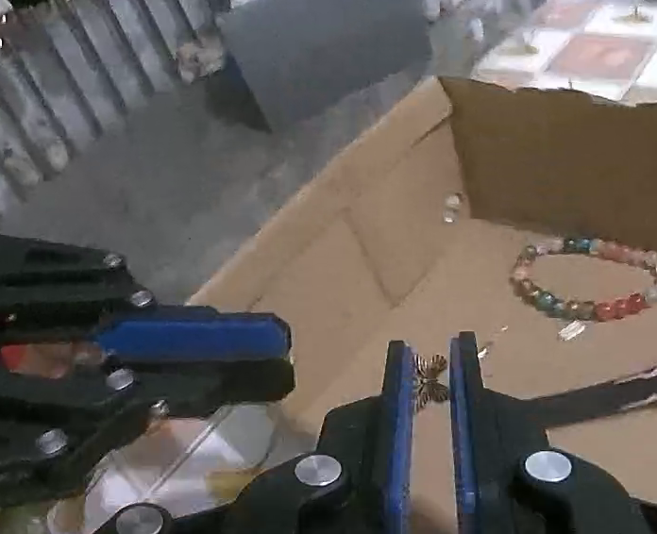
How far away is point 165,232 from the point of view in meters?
1.56

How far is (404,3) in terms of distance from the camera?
1.56m

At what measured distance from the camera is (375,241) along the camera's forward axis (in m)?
0.35

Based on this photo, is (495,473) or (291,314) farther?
(291,314)

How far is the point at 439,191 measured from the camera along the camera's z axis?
0.38 metres

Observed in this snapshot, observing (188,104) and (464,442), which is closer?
(464,442)

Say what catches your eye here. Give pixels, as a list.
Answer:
- small butterfly charm (429,378)
- beaded bracelet (591,275)

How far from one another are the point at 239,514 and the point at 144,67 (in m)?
2.64

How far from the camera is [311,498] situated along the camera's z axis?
0.256ft

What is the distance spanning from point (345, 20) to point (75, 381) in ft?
5.16

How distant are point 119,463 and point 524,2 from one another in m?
1.70

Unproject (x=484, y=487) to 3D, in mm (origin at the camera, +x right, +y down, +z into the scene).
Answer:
(22, 33, 79)

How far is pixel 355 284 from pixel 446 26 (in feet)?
5.56

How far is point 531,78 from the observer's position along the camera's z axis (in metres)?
0.52

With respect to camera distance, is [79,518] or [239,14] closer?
[79,518]

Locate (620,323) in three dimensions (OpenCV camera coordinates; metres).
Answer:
(0.162, 0.034, 0.295)

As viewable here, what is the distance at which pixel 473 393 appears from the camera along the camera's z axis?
9.8 centimetres

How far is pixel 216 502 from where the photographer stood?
325 mm
